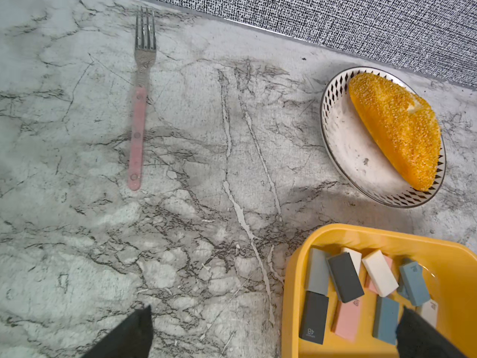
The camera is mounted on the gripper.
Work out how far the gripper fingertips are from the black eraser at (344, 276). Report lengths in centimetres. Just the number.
19.1
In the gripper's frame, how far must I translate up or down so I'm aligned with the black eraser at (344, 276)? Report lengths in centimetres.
11.6 down
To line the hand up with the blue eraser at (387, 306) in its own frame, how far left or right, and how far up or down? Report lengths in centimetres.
13.7 right, then 16.7 down
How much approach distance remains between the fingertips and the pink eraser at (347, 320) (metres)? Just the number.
0.116
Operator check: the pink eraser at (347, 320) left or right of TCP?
right
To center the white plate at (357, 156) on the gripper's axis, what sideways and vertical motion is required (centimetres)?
12.2 right, then 4.4 down
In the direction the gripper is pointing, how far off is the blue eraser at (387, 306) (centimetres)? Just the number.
13.5
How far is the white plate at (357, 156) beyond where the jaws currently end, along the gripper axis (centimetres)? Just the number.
26.2
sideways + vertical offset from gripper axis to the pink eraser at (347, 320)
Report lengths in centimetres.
8.5 right, then 16.2 down
